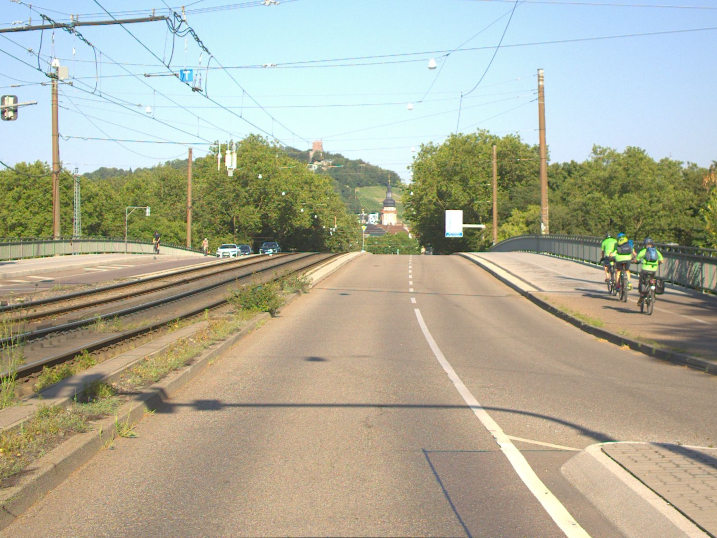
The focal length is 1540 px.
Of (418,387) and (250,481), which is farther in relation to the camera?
(418,387)

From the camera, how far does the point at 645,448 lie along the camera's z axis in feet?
40.7

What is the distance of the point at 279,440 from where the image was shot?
12674 mm

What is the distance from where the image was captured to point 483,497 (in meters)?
9.83

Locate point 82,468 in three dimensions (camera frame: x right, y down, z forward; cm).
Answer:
(-185, 133, 1031)

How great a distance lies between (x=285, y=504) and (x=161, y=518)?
0.89 metres

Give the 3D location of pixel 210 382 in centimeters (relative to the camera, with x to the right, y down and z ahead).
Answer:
(-176, 133, 1819)

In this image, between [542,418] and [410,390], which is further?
[410,390]

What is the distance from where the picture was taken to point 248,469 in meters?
11.0

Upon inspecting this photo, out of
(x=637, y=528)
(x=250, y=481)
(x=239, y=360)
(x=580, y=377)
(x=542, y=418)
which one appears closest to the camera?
(x=637, y=528)

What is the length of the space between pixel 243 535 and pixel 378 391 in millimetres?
8670

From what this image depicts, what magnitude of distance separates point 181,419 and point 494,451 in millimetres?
3376

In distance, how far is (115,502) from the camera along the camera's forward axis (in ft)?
31.2

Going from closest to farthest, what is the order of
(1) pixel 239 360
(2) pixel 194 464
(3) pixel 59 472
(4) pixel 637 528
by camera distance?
(4) pixel 637 528, (3) pixel 59 472, (2) pixel 194 464, (1) pixel 239 360

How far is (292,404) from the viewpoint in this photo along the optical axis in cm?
1572

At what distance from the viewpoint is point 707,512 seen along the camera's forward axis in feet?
27.9

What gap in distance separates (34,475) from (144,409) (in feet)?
15.0

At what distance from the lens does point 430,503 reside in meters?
9.50

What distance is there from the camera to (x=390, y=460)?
11511 mm

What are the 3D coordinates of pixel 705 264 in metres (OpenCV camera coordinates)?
(9.74, -0.12, 43.18)

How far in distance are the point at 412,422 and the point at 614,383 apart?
16.3 ft

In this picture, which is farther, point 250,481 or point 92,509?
point 250,481

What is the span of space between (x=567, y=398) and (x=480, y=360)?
5685mm
